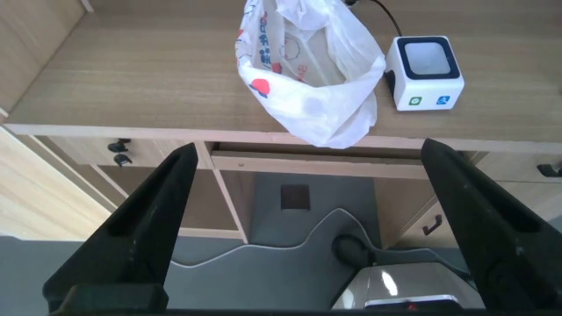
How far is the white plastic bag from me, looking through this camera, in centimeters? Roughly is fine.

about 54 cm

